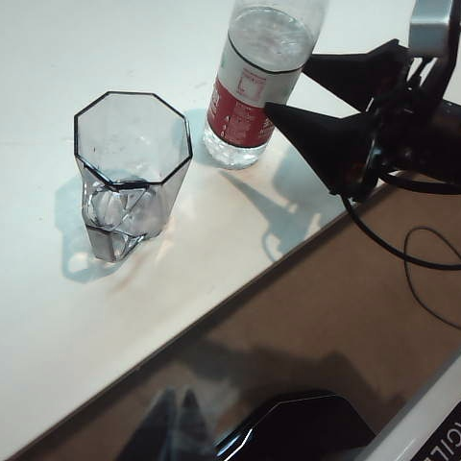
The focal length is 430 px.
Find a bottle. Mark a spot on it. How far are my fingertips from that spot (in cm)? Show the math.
Where the fingertips would meet: at (177, 406), depth ~ 9.5 cm
Bottle: at (273, 36), depth ~ 30.2 cm
Ahead = object depth - fingertip depth = 30.2 - 9.5 = 20.7 cm
Right of the fingertips ~ 4.6 cm
Down from the fingertips ~ -17.3 cm
Distance = sqrt(ahead**2 + right**2 + down**2) = sqrt(20.7**2 + 4.6**2 + (-17.3)**2) = 27.4 cm
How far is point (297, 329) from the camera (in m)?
0.94
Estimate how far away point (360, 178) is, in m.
0.32
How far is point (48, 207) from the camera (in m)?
0.37
